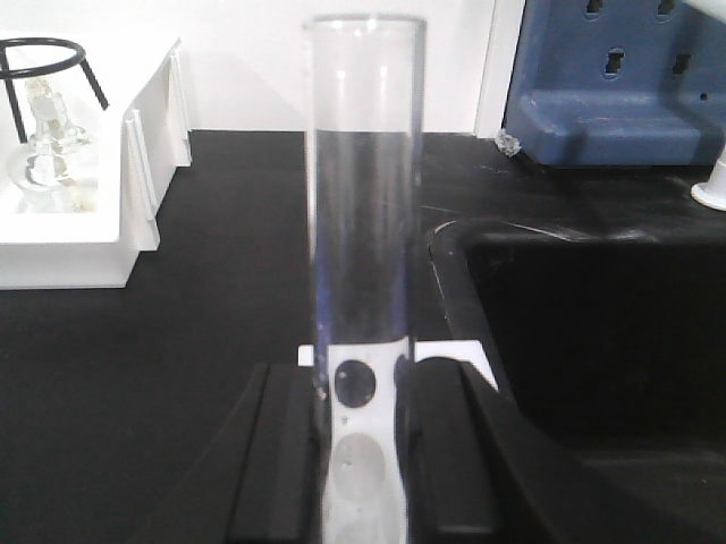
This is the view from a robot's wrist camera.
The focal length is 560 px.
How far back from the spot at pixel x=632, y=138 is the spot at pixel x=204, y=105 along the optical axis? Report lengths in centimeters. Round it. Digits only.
8
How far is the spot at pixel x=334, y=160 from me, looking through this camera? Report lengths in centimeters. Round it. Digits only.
9
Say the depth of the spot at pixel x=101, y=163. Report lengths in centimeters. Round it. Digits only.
34
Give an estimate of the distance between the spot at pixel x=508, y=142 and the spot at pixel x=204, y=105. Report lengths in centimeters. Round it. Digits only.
31
